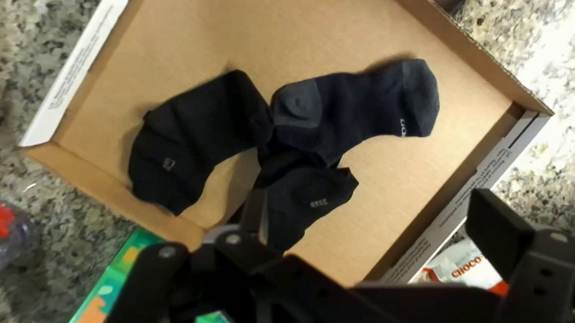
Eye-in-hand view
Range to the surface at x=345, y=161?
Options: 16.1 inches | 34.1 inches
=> 16.1 inches
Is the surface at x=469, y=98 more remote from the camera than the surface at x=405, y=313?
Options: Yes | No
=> Yes
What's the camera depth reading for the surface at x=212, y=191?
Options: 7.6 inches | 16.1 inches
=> 16.1 inches
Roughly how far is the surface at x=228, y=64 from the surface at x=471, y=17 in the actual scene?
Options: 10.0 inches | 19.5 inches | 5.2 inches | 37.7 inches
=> 10.0 inches
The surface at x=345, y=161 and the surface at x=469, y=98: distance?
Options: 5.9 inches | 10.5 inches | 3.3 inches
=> 5.9 inches
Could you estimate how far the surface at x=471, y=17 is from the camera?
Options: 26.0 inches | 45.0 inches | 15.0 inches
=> 15.0 inches
